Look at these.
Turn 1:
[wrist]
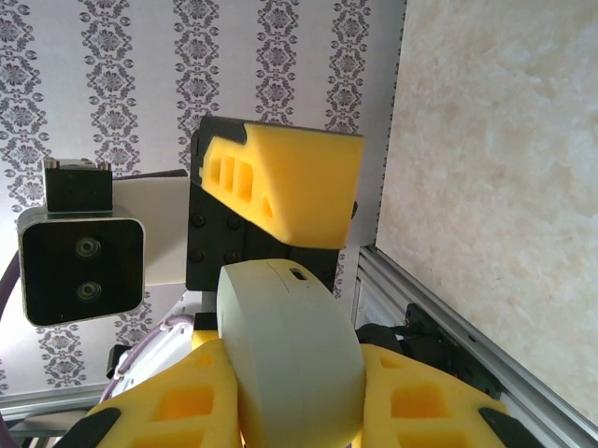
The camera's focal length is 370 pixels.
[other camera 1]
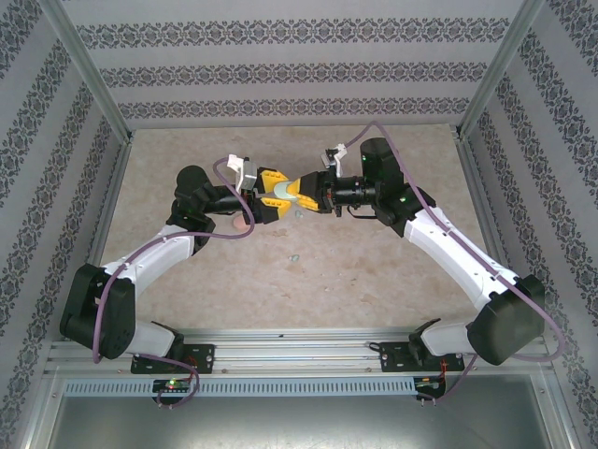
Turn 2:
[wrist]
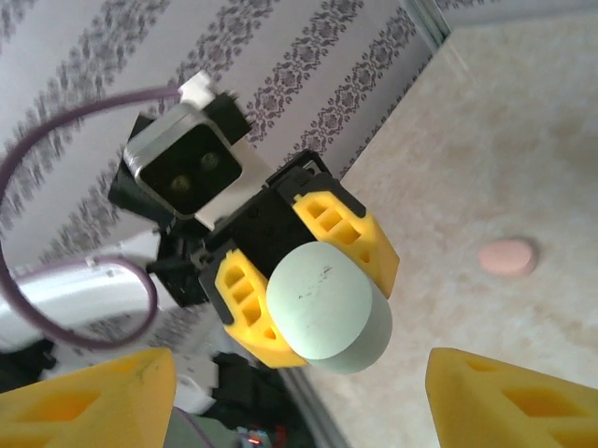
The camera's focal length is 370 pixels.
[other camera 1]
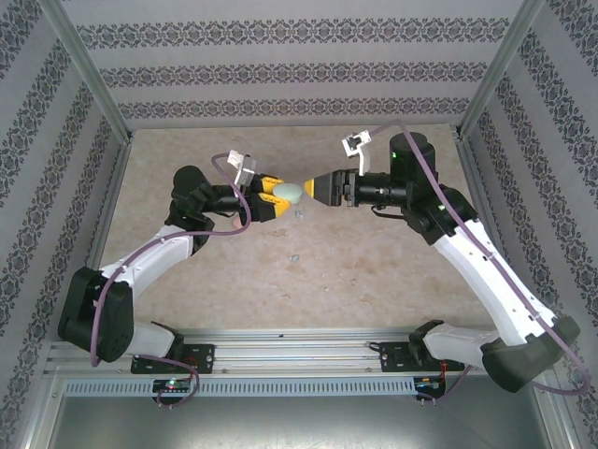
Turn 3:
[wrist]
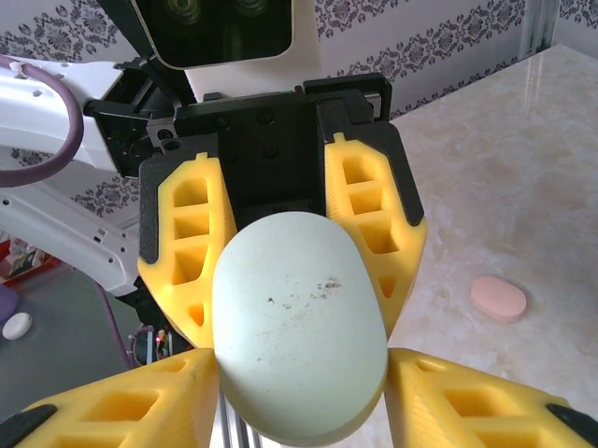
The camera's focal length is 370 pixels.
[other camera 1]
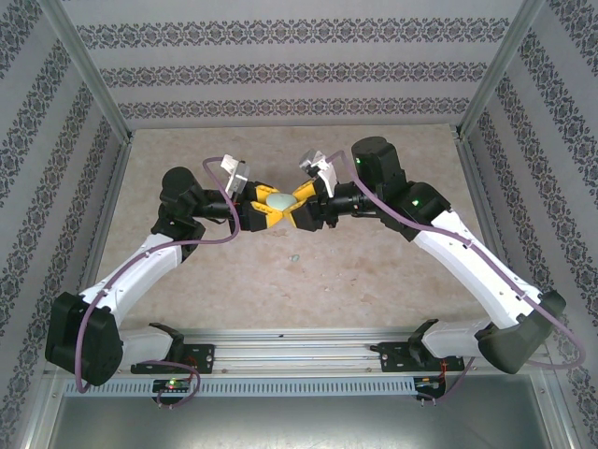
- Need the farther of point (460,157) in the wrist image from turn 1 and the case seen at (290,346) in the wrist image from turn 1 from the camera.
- Point (460,157) in the wrist image from turn 1.
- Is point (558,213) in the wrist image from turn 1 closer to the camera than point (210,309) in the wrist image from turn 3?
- No.
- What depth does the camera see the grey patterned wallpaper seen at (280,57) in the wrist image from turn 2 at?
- About 708mm.
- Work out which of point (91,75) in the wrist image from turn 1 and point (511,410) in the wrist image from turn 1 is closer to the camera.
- Point (511,410) in the wrist image from turn 1.
